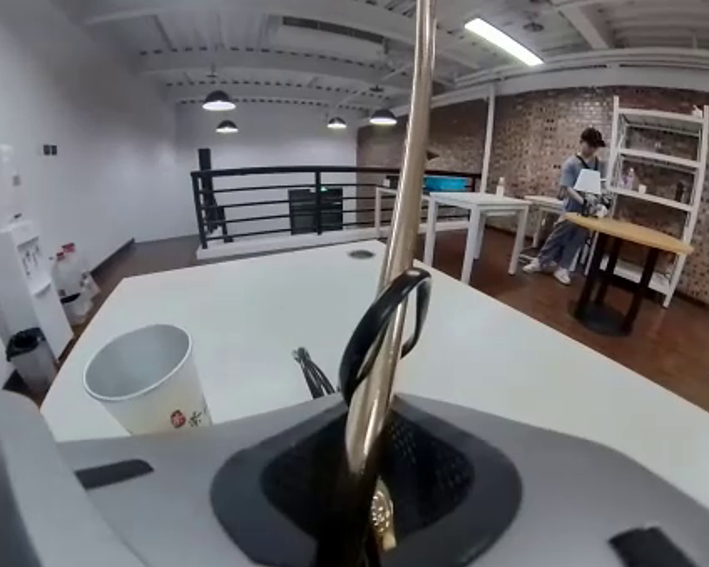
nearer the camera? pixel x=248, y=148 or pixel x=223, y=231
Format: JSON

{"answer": "pixel x=223, y=231"}

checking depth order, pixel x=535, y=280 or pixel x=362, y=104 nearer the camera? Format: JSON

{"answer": "pixel x=535, y=280"}

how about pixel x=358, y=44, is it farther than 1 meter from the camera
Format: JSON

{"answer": true}

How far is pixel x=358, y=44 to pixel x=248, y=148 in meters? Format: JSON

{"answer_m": 3.32}

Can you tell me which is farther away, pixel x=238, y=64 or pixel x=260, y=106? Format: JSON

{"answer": "pixel x=260, y=106"}

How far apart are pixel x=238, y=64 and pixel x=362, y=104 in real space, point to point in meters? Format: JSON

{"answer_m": 3.02}

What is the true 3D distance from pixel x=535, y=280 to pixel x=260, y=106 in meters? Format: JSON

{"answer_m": 6.01}

